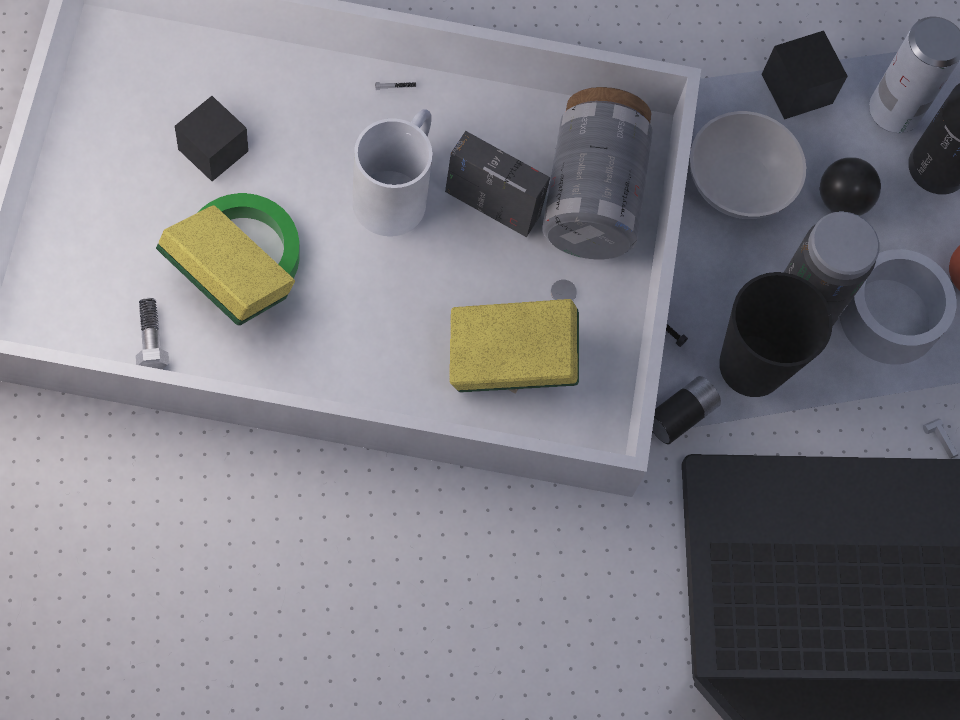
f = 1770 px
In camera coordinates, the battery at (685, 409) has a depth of one hundred fifty-seven centimetres.
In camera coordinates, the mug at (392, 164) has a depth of one hundred sixty-four centimetres.
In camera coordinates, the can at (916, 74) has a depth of one hundred sixty-three centimetres.
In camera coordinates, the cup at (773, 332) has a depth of one hundred sixty-one centimetres.
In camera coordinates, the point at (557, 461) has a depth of one hundred fifty-one centimetres.
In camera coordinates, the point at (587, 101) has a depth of one hundred sixty-two centimetres.
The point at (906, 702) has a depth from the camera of one hundred forty-three centimetres.
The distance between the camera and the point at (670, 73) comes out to one hundred sixty-four centimetres.
